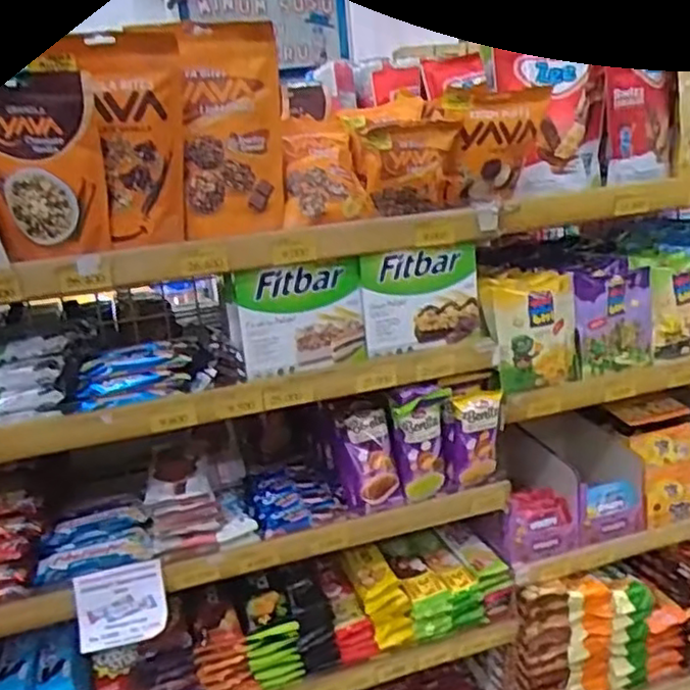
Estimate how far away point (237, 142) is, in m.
0.792
